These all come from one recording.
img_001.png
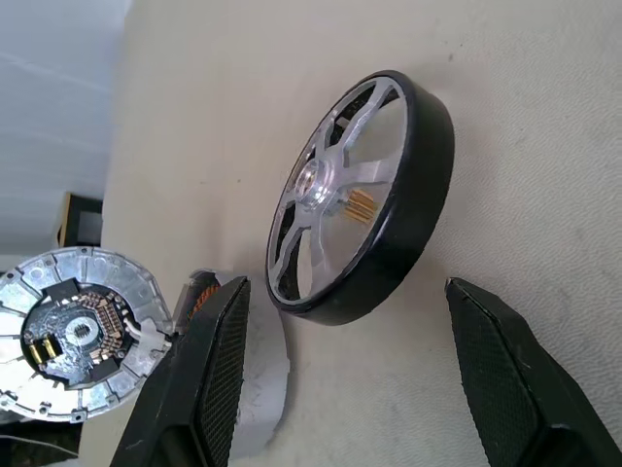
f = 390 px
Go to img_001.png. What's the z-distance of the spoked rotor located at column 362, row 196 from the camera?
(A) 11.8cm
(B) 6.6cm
(A)

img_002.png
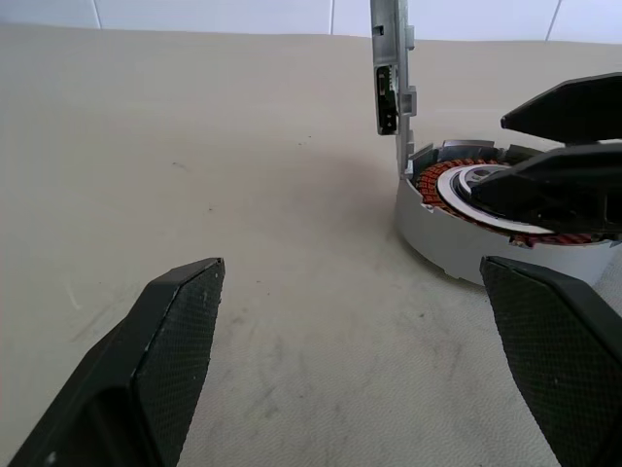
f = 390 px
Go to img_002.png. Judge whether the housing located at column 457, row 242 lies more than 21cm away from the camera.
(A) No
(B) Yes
(A)

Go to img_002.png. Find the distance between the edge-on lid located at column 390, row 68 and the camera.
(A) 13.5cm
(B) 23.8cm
(A)

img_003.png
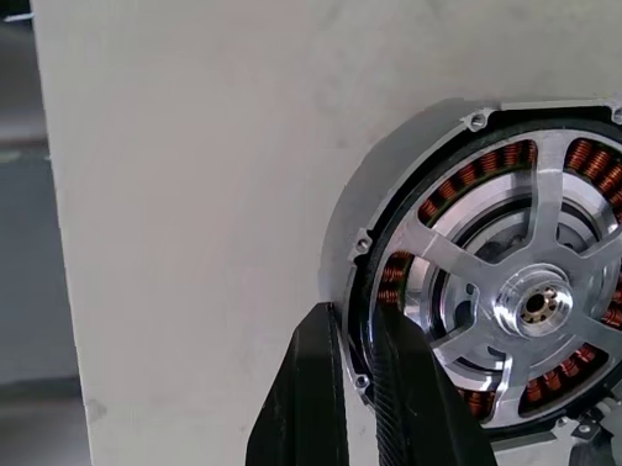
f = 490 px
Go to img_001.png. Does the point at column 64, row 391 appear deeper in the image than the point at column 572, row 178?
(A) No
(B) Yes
(B)

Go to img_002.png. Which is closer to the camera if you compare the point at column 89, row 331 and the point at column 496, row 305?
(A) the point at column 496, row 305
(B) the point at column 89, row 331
(A)

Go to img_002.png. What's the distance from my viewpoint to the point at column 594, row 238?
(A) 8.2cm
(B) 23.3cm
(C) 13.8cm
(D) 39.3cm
(C)

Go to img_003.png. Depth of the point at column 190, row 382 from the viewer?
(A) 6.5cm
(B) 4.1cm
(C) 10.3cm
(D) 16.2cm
(D)

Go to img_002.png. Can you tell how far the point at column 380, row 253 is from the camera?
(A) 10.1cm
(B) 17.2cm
(B)

